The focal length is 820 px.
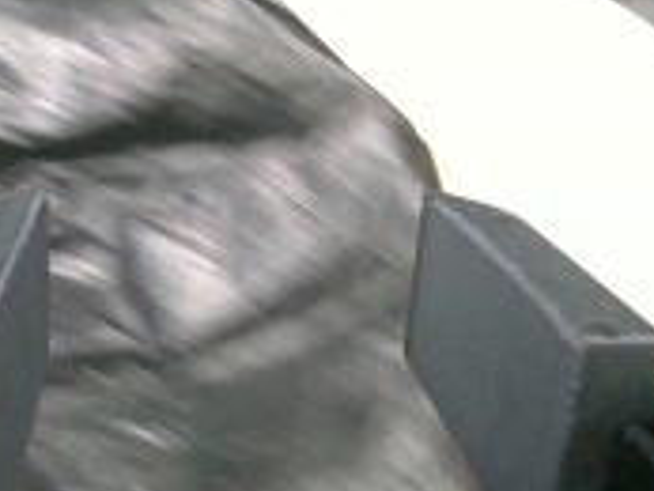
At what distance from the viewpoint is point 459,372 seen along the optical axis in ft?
0.33

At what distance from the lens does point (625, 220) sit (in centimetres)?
44.1

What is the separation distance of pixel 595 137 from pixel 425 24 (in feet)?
0.42

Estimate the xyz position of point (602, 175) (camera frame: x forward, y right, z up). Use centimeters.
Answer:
(45.9, 13.7, 3.7)

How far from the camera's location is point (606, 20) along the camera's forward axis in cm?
54.0

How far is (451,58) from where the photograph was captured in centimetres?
51.3

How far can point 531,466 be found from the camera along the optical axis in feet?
0.28

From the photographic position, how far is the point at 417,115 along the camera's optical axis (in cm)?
48.1

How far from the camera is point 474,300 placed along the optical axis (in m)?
0.10

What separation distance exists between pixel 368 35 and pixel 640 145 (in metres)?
0.17

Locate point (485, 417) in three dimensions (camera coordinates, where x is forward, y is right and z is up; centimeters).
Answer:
(9.5, 1.6, -1.8)

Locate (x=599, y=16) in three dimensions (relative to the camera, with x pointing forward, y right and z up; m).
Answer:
(0.543, 0.163, 0.142)

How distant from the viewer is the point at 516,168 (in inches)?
18.11

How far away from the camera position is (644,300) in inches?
16.26
